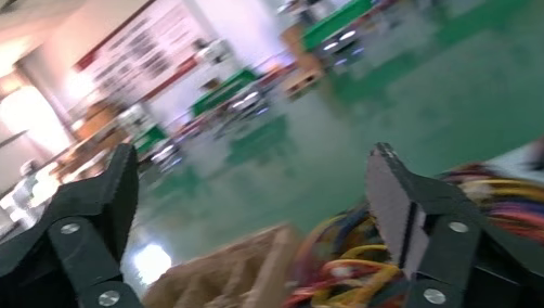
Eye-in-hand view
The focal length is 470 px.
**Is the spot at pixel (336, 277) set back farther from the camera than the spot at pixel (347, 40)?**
No.

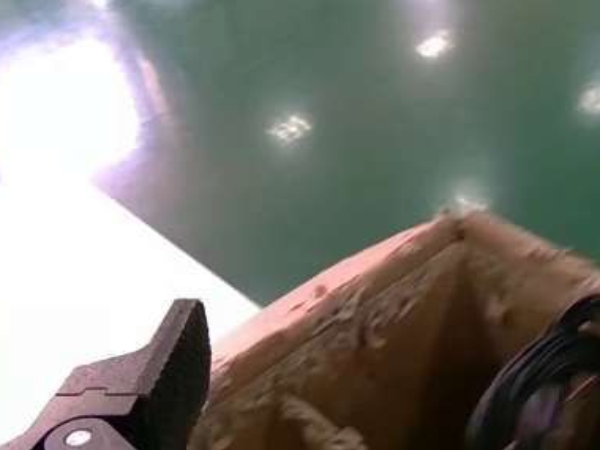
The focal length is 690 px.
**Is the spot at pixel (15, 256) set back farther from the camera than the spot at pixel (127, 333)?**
Yes.

